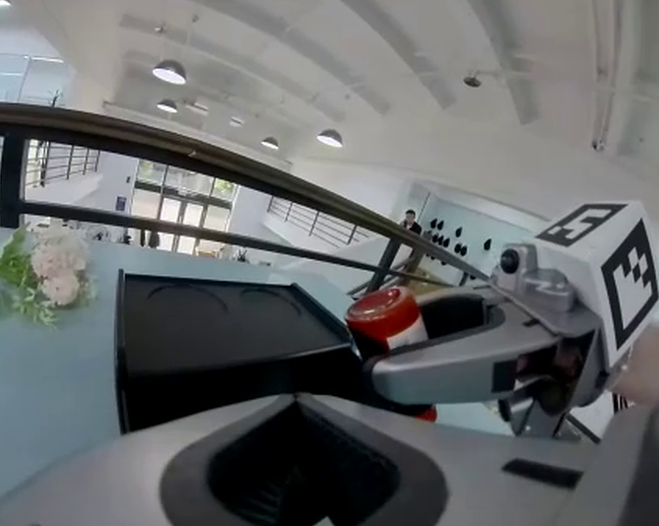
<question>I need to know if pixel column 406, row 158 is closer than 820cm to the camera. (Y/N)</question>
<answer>Y</answer>
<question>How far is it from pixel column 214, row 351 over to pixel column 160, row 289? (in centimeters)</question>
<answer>10.1cm</answer>
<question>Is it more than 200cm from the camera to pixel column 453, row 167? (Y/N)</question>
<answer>Y</answer>
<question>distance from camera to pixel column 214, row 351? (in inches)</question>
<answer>6.5in</answer>
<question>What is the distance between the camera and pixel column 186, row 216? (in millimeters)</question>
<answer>5614mm</answer>
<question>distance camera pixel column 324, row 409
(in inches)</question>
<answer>3.3in</answer>
